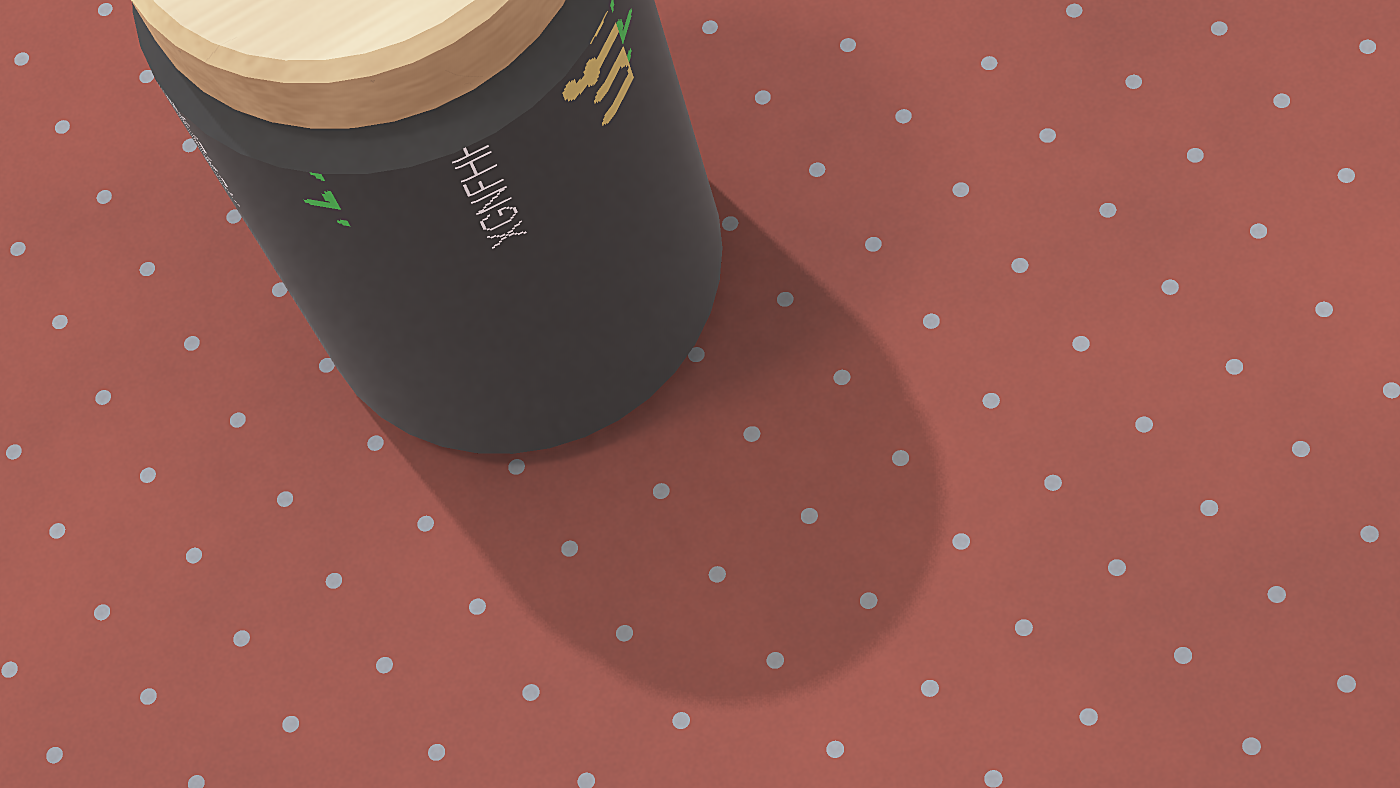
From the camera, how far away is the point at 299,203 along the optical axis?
363 mm

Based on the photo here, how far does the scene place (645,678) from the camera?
1.381 feet

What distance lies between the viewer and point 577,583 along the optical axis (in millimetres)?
429

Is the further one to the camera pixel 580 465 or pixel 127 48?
pixel 127 48

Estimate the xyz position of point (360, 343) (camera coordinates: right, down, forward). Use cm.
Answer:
(-4.9, -0.7, 40.5)

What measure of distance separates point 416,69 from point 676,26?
0.14 m

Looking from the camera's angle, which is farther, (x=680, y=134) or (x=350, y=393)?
(x=350, y=393)

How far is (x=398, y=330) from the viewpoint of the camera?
0.40 m

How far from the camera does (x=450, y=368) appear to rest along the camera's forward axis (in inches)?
15.94

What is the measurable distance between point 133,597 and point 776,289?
0.368ft

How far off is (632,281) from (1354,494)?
0.11 m

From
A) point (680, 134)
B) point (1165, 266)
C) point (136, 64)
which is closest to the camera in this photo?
point (680, 134)

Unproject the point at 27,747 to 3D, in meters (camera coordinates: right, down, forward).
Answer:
(-0.103, 0.054, 0.431)

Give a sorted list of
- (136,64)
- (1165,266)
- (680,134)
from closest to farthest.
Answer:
(680,134), (1165,266), (136,64)

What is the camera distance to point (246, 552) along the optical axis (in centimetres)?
43.9

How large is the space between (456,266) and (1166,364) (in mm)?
118

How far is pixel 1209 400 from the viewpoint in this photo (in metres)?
0.43

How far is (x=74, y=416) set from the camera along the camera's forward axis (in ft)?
1.49

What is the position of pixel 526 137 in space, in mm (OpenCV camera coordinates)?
(-22, -33, 357)

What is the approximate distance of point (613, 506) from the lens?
43.3cm

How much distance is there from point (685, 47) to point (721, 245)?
0.04 meters

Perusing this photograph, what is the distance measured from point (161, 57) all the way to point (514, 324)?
0.210ft
